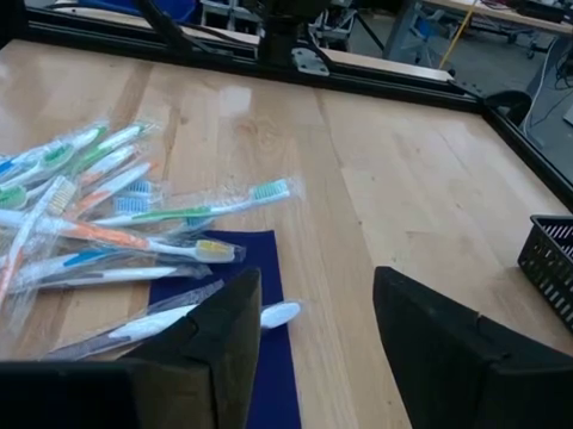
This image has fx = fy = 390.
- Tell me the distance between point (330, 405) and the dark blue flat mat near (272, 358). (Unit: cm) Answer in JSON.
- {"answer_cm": 4.6}
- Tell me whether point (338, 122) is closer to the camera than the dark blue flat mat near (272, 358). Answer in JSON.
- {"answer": false}
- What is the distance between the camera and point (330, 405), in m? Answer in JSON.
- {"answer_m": 0.242}
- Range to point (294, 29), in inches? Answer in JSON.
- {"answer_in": 21.8}
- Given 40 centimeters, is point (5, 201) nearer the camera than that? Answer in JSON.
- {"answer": true}
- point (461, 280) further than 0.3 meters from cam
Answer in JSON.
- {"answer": true}
